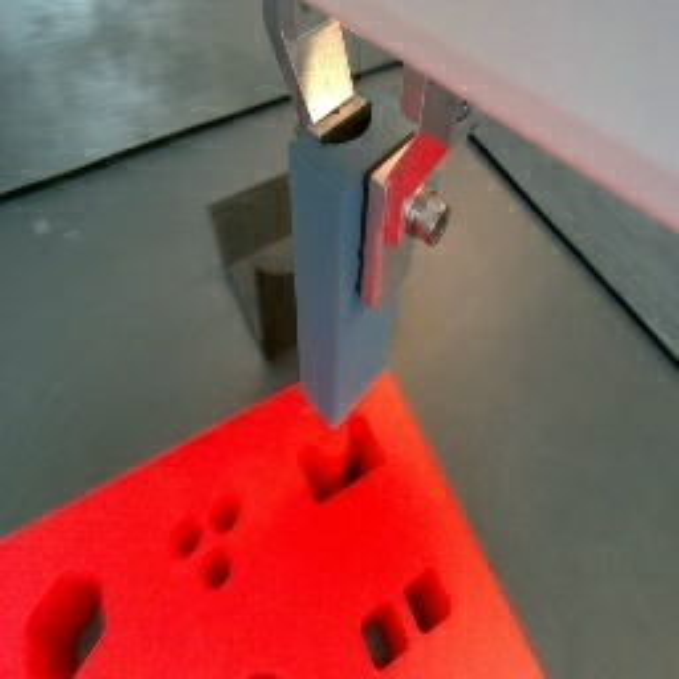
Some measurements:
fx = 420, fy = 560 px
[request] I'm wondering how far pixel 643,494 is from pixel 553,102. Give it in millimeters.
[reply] I'd say 304 millimeters.
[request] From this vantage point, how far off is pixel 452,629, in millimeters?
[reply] Roughly 194 millimeters from the viewpoint.
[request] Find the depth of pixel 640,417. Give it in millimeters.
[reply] Depth: 310 millimeters.
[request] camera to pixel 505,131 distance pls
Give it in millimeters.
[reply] 432 millimeters or so.
